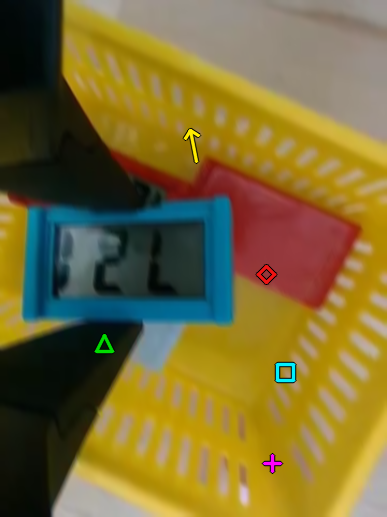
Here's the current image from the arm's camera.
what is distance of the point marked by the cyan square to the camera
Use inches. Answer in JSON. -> {"value_in": 5.7}
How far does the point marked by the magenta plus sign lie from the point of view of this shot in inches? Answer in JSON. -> {"value_in": 5.1}
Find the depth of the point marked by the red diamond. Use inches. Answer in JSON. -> {"value_in": 4.7}
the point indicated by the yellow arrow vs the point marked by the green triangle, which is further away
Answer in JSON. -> {"value": "point indicated by the yellow arrow"}
